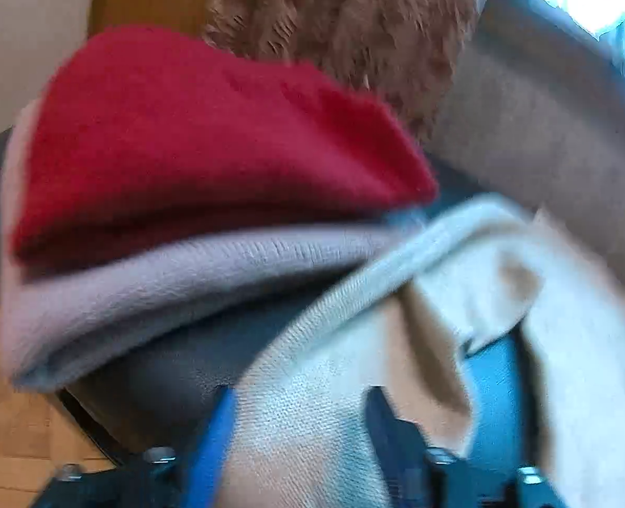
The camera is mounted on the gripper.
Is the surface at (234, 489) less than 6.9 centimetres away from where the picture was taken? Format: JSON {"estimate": false}
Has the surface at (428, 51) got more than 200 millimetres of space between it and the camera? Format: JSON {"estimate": true}
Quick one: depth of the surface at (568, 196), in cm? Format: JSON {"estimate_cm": 55.3}
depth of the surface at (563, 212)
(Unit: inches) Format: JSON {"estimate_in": 22.7}
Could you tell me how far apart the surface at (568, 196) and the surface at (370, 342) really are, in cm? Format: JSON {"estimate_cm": 69.9}
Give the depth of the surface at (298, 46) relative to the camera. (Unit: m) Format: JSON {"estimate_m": 0.481}
